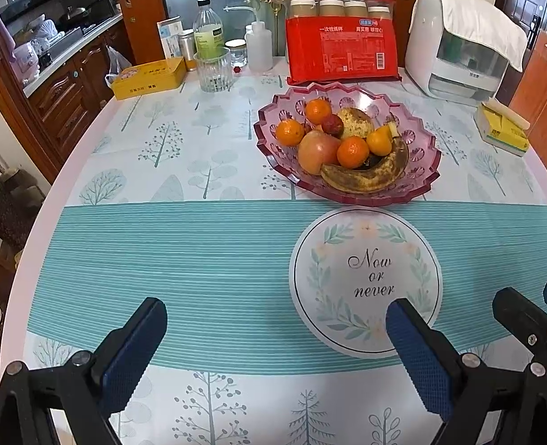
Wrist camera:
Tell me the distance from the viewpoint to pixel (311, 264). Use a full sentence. The estimated depth of pixel (311, 264) from the camera is 33.1 centimetres.
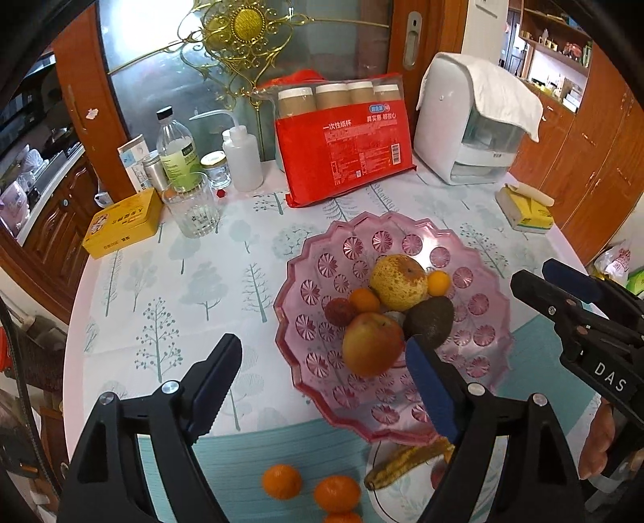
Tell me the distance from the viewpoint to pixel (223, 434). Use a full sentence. The estimated depth of pixel (223, 434) from the camera is 22.3 centimetres.
